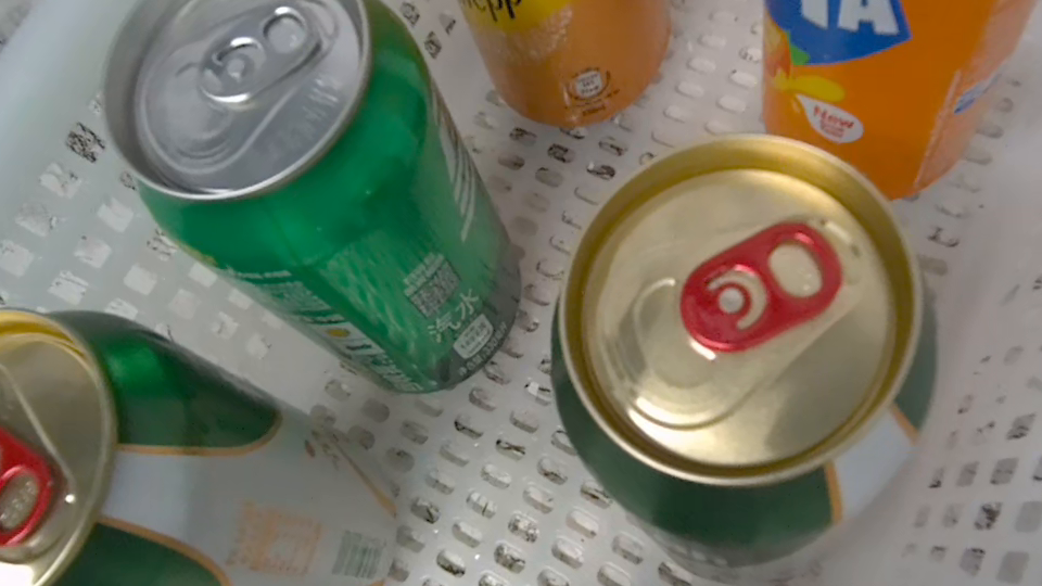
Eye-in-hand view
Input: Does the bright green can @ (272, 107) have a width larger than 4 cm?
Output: Yes.
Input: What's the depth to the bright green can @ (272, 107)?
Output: 13.5 cm.
